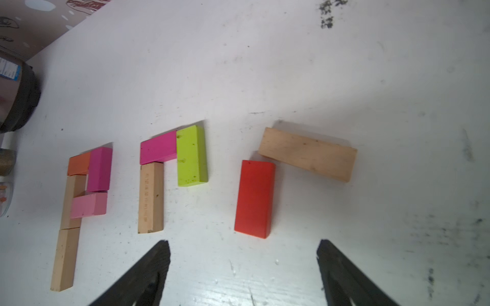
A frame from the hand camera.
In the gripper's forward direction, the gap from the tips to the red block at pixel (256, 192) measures 6 cm.
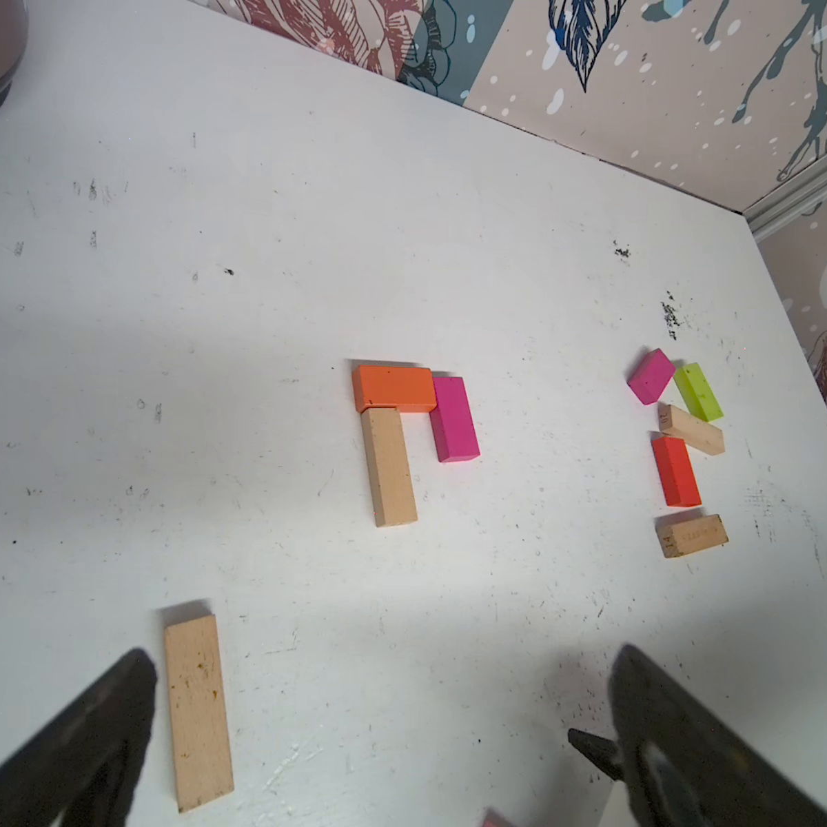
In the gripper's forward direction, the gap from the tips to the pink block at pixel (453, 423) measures 24 cm.
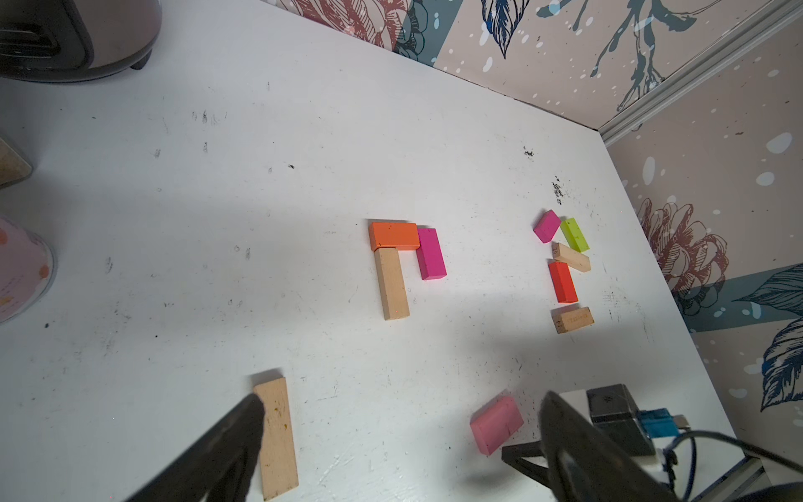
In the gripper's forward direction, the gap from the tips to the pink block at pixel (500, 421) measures 13 cm.
